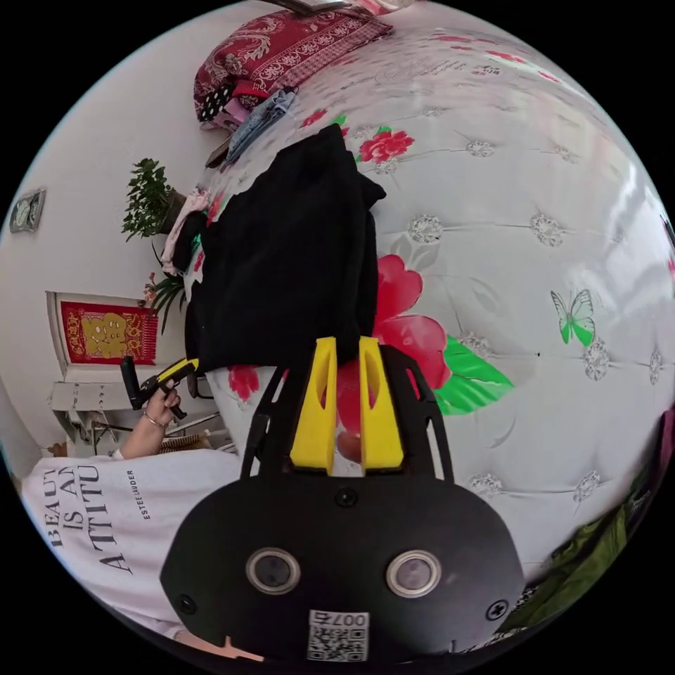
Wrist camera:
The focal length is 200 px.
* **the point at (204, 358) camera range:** 13.5 in
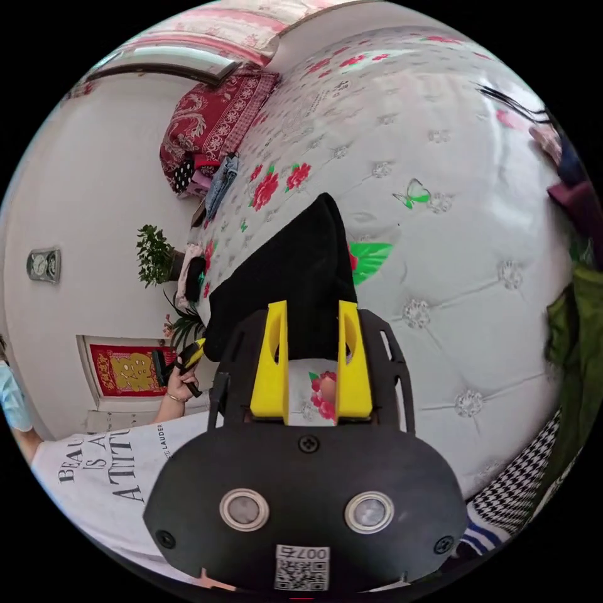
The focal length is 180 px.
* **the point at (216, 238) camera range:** 30.8 in
